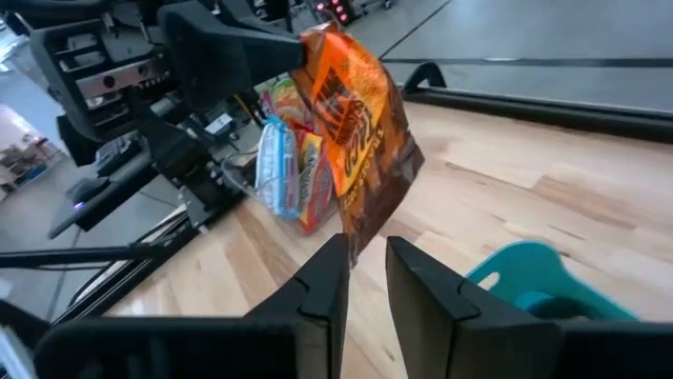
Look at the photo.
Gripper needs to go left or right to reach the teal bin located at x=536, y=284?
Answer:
right
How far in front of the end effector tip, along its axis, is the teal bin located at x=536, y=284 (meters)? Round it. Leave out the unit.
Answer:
0.12
